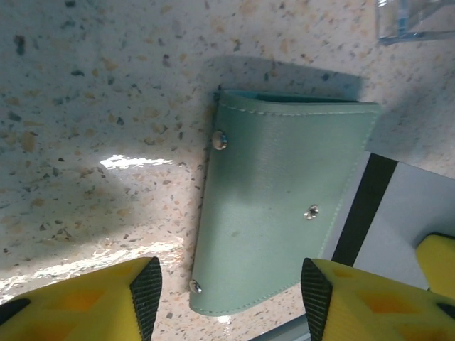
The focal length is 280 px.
How far does the hand have to reach forward to get level with the closed card holder at pixel x=277, y=206? Answer: 2.9 centimeters ahead.
